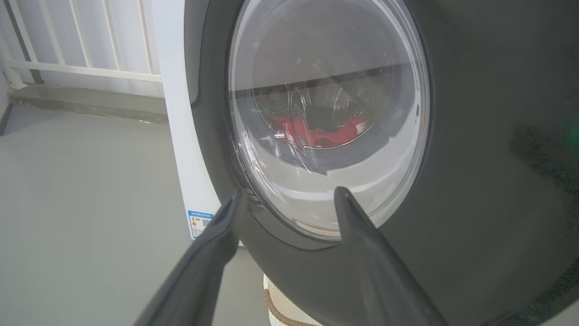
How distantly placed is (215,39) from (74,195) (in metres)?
0.793

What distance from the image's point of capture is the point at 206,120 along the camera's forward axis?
39.8 cm

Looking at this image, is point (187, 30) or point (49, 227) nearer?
point (187, 30)

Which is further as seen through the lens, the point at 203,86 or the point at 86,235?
the point at 86,235

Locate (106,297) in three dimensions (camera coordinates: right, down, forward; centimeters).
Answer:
(-43.2, 29.1, 49.8)

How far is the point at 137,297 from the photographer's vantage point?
0.509 metres

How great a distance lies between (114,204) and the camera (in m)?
0.727

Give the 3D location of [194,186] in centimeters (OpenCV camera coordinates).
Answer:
(-23.2, 3.0, 54.0)

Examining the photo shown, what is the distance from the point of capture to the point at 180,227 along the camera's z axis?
691 mm

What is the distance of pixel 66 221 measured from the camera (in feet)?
2.120

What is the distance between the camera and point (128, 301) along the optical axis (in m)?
0.500

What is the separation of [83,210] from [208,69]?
695mm

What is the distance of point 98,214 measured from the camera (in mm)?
686

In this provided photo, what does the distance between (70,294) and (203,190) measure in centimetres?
39.4

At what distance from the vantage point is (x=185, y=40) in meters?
0.331

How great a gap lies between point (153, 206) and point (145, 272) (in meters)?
0.253
